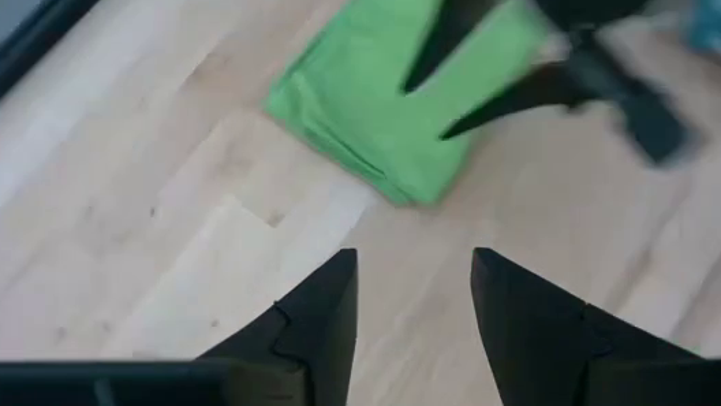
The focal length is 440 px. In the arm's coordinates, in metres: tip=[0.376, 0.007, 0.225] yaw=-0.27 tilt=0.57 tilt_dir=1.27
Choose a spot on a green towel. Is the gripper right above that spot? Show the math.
Green towel: at (337, 101)
Going straight down, the gripper lands at: (385, 286)
Gap right in the image ≈ -0.037 m
Gap up in the image ≈ 0.146 m
Image right, in the arm's axes = (cos(yaw), sin(yaw)) = (cos(-0.27), sin(-0.27)) = (0.964, -0.267)
Image up, in the arm's axes = (-sin(yaw), cos(yaw)) = (0.267, 0.964)
Move = gap right × image right + gap up × image up = -0.037 × (0.964, -0.267) + 0.146 × (0.267, 0.964) = (0.003, 0.151) m
Goal = tip + move = (0.376, 0.007) + (0.003, 0.151) = (0.379, 0.158) m
Distance to move = √(0.003² + 0.151²) = 0.151 m
Lined up (within 0.02 m)? 0.151 ≥ 0.02, so no
